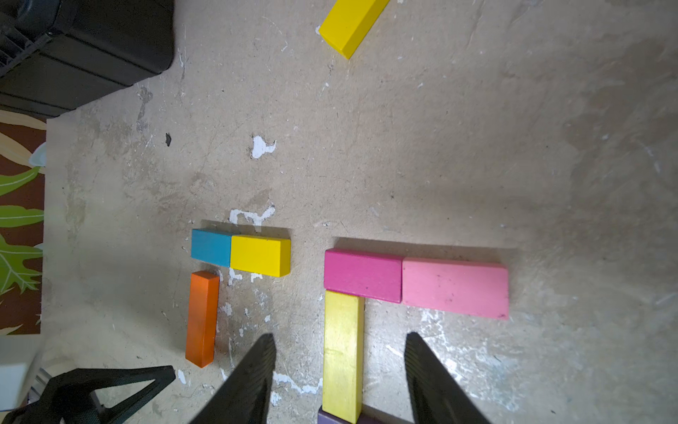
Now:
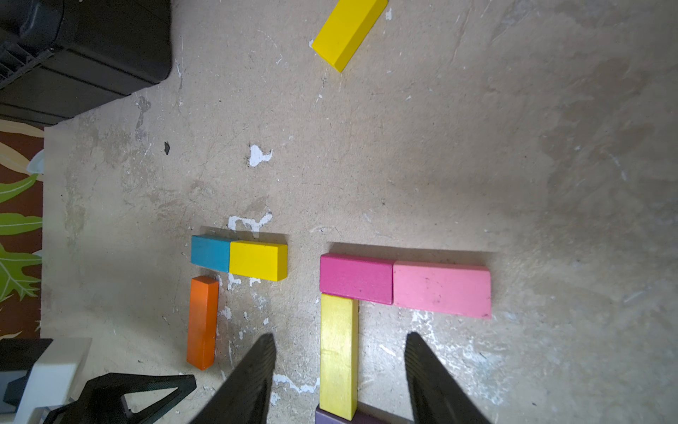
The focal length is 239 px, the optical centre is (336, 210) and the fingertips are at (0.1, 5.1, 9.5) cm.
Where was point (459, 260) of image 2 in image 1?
[473, 257]
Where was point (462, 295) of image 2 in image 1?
[476, 294]
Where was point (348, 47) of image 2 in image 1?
[357, 32]
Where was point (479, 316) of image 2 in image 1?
[494, 317]
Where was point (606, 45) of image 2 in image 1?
[639, 25]
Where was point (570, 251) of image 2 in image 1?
[595, 248]
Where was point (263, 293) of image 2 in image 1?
[265, 289]
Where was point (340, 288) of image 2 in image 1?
[345, 285]
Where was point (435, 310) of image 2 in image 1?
[446, 309]
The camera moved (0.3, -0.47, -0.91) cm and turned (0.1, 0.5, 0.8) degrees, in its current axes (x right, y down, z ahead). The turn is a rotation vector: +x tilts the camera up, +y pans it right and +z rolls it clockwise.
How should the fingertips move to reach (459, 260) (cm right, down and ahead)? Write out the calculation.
Same point in image 1: (473, 257)
Lens distortion: small
Without the rotation = (473, 257) rotated by (-0.1, -0.5, -0.8) degrees = (471, 255)
Shift in x = 471 - 459 = 12 px
Pixels from centre = 471 - 336 = 135 px
Depth = (focal length × move right - pixels from centre × move ahead) / shift = (239 × 0.3 - 135 × (-0.91)) / 12 = (71.7 - (-122.85)) / 12 = 194.55 / 12 = 16.2 cm
Right of the camera ≈ 8.3 cm
Down from the camera ≈ 3.2 cm
From the fingertips = (right, down, depth) - fingertips = (8.3, 3.2, 16.2) - (0.1, 5.1, 9.5) = (8.2, -1.9, 6.7) cm
Would the fingertips close on that exact spot? no
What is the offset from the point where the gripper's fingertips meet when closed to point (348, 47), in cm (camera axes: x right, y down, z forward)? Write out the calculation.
Same point in image 1: (357, 32)
Lens distortion: small
Without the rotation = (357, 32) rotated by (-0.1, -0.5, -0.8) degrees = (352, 33)
Shift in y = 33 - 47 = -14 px
Pixels from centre = 33 - 210 = -177 px
Depth = (focal length × move down - pixels from centre × move ahead) / shift = (239 × (-0.47) - (-177) × (-0.91)) / (-14) = (-112.33 - 161.07) / (-14) = -273.4 / (-14) = 19.5 cm
Right of the camera ≈ 1.0 cm
Down from the camera ≈ -12.4 cm
From the fingertips = (right, down, depth) - fingertips = (1.0, -12.4, 19.5) - (0.1, 5.1, 9.5) = (0.9, -17.5, 10.0) cm
Would the fingertips close on that exact spot? no
